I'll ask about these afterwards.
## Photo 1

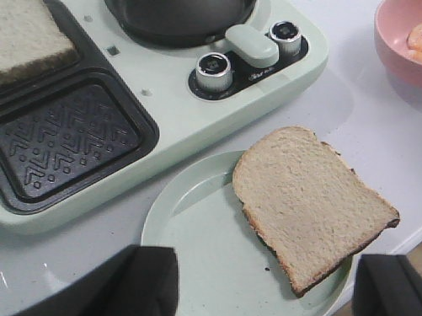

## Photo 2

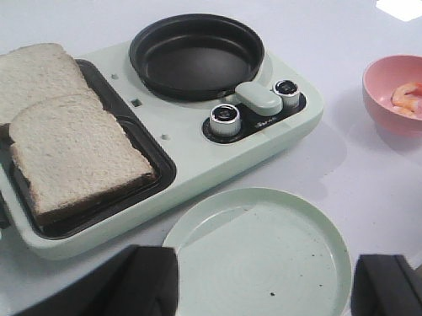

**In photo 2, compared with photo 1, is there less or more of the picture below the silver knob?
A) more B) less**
B

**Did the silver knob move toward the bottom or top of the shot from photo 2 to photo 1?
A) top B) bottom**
A

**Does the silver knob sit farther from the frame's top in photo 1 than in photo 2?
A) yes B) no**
B

